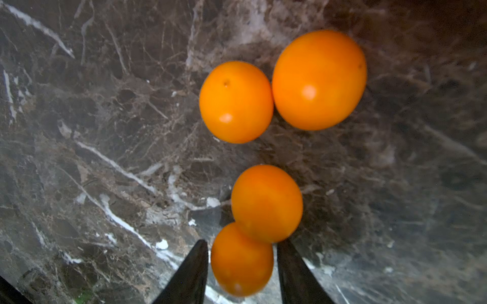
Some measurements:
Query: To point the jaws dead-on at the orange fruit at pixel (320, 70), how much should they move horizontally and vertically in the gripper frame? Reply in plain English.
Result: To center the orange fruit at pixel (320, 70) on the tool axis, the gripper moves 2.5cm to the right and 8.5cm up.
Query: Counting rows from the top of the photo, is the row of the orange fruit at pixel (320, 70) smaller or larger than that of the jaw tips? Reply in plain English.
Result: The row number is smaller for the orange fruit at pixel (320, 70).
